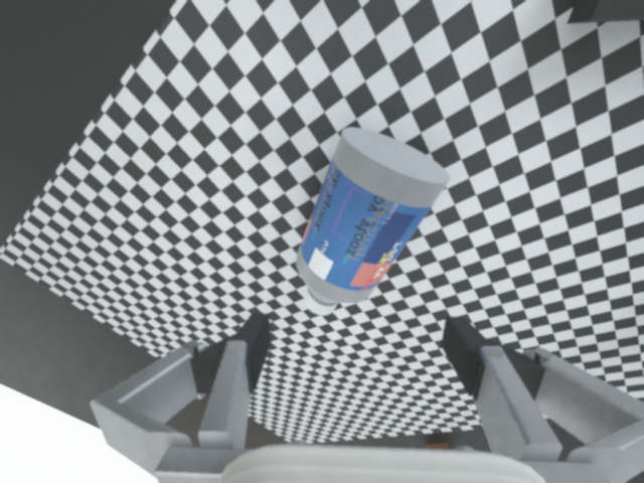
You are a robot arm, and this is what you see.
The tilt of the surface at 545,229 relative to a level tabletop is 0°.
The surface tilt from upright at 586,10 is 0°.
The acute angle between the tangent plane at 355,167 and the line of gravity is 51°.
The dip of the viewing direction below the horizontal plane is 54°.
